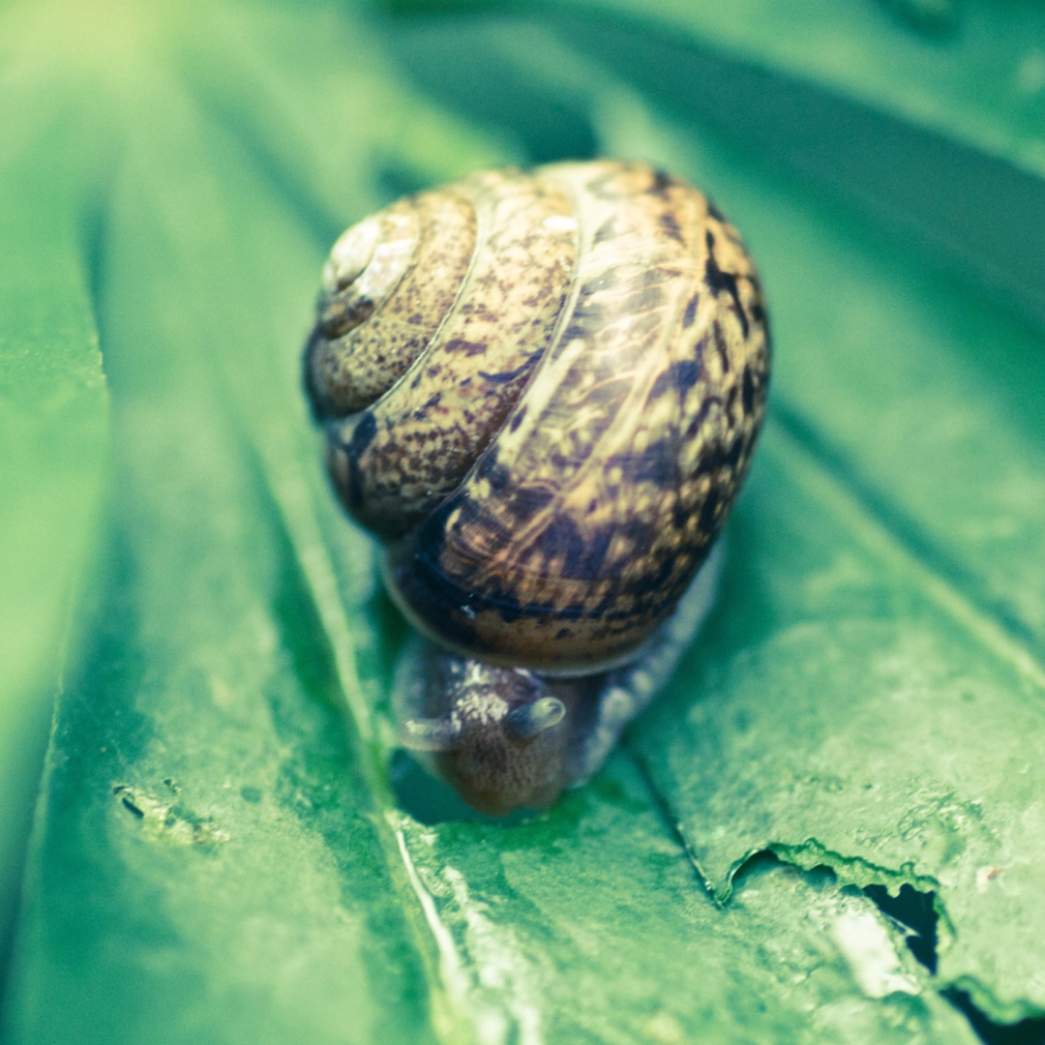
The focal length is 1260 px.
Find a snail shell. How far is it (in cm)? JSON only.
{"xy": [539, 413], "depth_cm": 4.5}
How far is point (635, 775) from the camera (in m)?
0.05
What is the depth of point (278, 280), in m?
0.06
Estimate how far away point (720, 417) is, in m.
0.05
